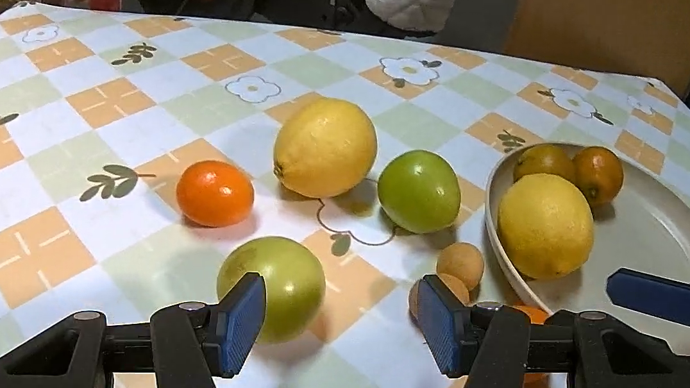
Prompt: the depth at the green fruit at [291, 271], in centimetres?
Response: About 19.4cm

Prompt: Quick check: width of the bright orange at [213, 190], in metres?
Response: About 0.041m

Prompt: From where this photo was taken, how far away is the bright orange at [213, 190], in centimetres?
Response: About 24.2cm

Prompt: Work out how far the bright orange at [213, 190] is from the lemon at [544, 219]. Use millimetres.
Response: About 172mm

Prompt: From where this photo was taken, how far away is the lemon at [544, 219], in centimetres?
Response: About 23.3cm

